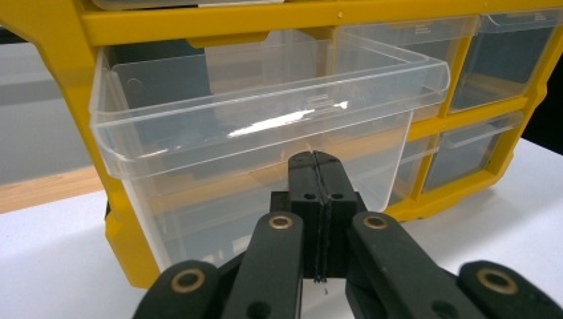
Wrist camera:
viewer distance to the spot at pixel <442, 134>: 0.255 meters.
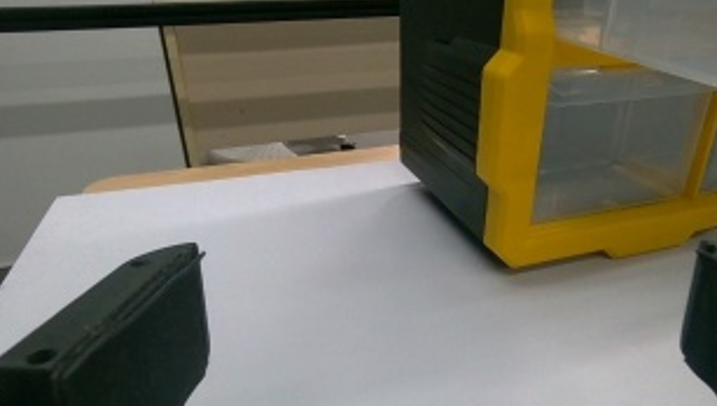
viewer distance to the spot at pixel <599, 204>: 0.276 meters.
